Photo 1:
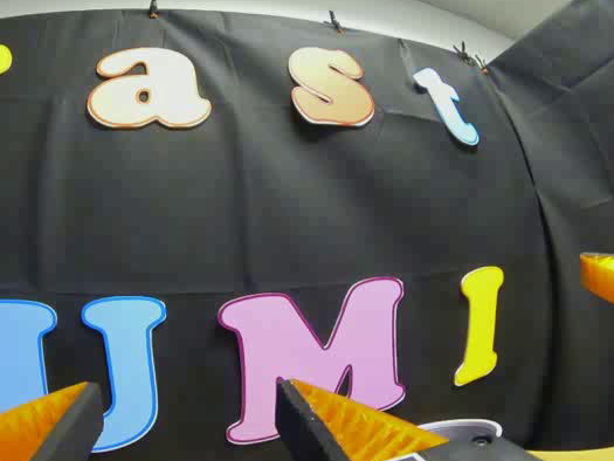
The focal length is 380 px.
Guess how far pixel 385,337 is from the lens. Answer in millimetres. 615 mm
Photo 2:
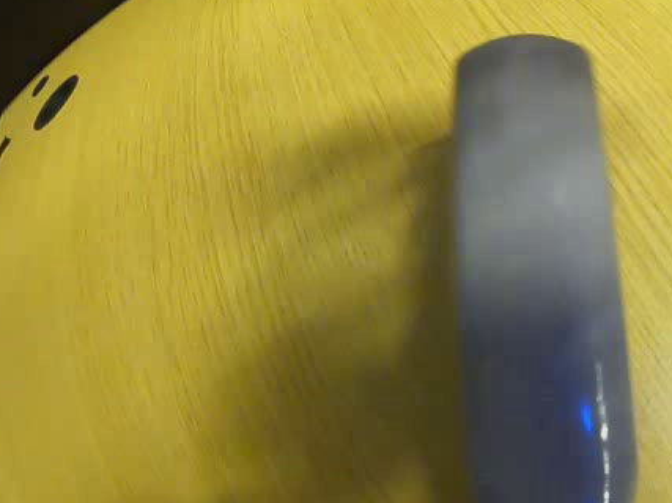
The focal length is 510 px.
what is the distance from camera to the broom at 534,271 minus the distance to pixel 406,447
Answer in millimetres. -65 mm
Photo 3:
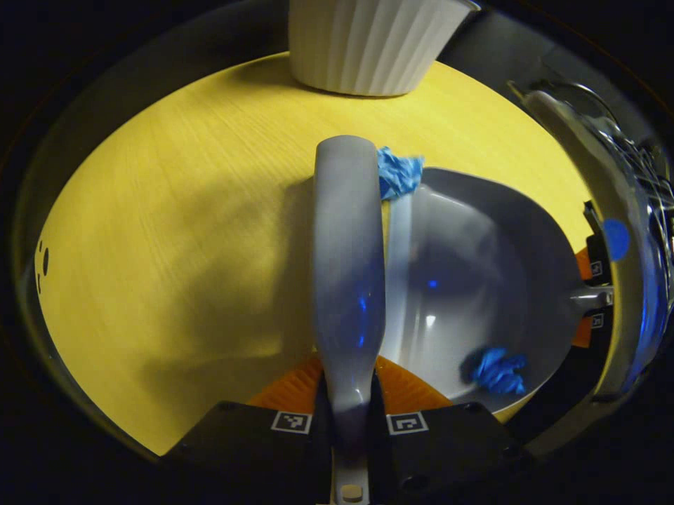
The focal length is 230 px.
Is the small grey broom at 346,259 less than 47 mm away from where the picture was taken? no
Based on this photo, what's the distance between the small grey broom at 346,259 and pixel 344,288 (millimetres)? 14 mm
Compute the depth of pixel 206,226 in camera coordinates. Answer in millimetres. 154 mm
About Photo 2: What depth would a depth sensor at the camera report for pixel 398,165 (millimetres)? 187 mm
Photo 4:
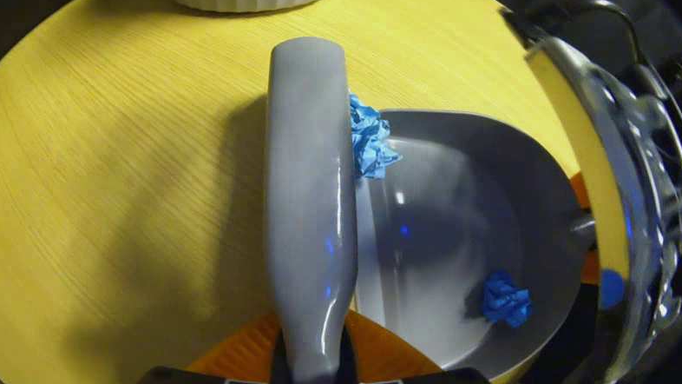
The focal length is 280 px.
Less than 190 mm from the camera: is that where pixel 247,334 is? yes
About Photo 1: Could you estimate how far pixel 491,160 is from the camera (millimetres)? 893 mm
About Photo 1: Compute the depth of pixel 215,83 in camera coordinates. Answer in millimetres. 608 mm
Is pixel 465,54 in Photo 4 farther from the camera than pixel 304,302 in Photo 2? yes
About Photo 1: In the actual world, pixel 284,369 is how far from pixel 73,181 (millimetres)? 444 mm
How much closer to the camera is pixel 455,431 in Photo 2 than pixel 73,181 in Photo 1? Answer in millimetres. 301 mm
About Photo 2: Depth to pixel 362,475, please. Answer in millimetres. 160 mm
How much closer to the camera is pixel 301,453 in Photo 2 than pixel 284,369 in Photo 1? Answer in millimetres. 354 mm
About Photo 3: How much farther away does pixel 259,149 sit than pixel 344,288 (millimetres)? 75 mm
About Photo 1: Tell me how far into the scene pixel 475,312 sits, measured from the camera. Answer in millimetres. 732 mm
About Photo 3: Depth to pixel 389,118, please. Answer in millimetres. 189 mm
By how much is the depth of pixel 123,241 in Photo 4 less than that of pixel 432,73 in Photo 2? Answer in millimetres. 60 mm
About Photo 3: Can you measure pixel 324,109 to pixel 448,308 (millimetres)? 243 mm
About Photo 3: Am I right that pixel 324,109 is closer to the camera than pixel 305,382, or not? no
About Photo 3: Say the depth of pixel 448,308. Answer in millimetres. 161 mm
